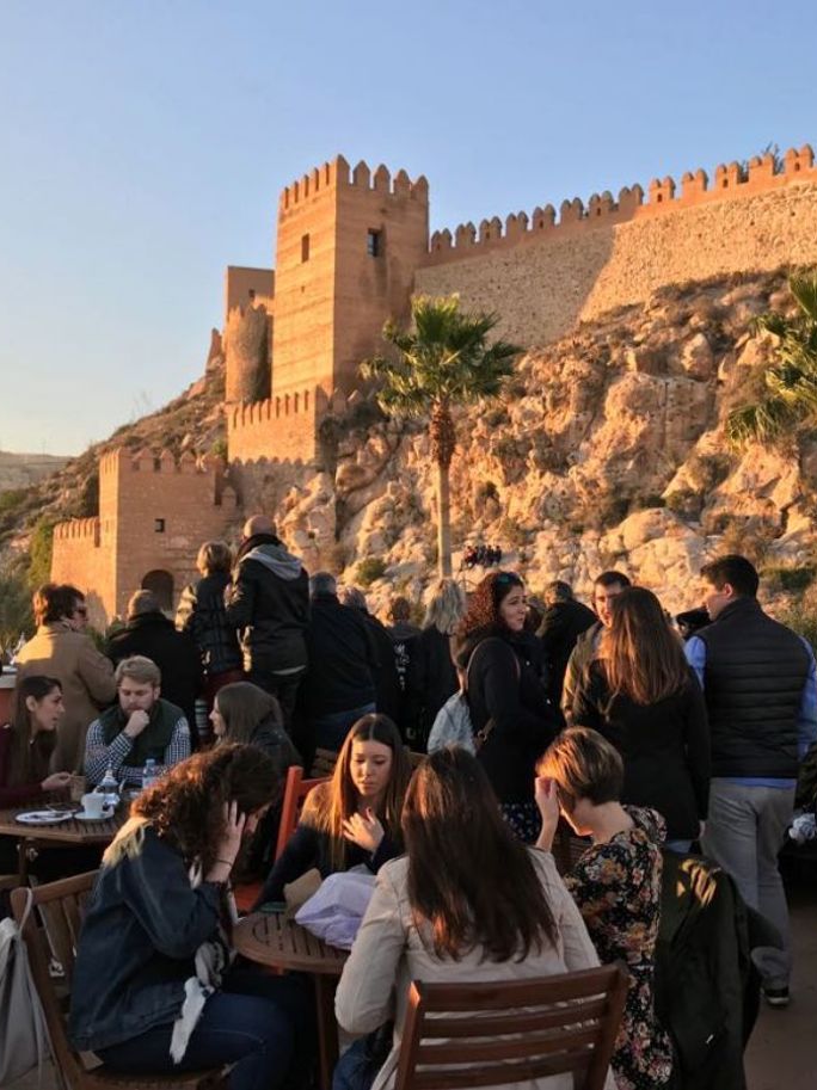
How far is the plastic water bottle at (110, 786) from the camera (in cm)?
477.0
